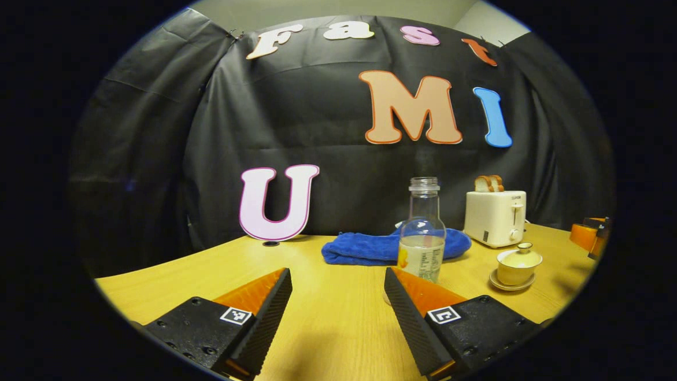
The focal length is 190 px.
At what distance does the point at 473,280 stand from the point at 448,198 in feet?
1.437

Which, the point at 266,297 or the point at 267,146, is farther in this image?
the point at 267,146

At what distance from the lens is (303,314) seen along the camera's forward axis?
190 millimetres

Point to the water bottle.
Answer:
(423, 233)

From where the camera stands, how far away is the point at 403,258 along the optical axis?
0.204 meters

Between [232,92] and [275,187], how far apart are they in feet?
1.930

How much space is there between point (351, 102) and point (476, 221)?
2.078ft

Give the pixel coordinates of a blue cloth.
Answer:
(368,249)

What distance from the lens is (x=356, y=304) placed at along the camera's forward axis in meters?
0.214

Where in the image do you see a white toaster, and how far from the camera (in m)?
(495,217), 0.358 m

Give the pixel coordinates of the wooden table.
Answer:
[328,348]

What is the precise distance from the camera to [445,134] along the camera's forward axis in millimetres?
568

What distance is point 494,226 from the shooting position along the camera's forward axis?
0.357 meters

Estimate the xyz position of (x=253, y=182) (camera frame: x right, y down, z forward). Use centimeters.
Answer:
(-32.8, -3.5, 66.1)

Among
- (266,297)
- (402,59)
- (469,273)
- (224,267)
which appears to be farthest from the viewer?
(402,59)

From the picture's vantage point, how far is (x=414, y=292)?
0.097m

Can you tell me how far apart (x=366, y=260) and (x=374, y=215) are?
0.946 feet

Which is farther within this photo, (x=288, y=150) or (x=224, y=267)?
(x=288, y=150)

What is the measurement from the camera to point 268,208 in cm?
67.4

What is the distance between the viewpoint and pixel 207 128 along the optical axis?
2.109 ft

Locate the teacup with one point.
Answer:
(517,265)

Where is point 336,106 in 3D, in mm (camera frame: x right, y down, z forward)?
(-9, -347, 613)
